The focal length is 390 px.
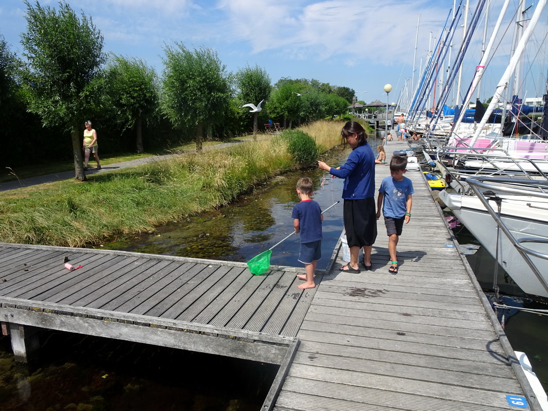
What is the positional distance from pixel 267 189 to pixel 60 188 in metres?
6.86

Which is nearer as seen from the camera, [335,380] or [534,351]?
[335,380]

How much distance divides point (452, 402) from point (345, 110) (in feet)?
225

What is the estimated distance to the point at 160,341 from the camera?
386cm

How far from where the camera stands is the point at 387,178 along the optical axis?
502cm

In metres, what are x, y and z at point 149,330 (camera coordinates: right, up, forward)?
(-1.24, -1.24, 3.87)

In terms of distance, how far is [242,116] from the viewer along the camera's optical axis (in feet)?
105

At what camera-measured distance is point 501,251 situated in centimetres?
583

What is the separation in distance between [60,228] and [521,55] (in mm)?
12237

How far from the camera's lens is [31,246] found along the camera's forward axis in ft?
21.3

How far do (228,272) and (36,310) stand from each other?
7.26ft

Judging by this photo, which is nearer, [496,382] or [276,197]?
[496,382]

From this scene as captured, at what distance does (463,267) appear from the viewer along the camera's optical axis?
198 inches

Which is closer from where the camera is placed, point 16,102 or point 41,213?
point 41,213

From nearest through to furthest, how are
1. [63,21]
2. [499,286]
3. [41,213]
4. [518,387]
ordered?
[518,387] → [499,286] → [41,213] → [63,21]

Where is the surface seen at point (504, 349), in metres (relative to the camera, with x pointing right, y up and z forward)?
(1.89, -1.18, 3.18)

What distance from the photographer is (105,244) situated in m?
8.44

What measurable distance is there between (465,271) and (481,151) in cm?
683

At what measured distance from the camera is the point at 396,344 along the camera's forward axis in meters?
3.33

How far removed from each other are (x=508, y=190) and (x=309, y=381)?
2.31 m

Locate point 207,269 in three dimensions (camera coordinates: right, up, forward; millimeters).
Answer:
(-908, -872, 5293)

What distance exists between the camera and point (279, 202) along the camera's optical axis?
12.7 m

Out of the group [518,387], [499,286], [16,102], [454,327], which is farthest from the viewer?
[16,102]
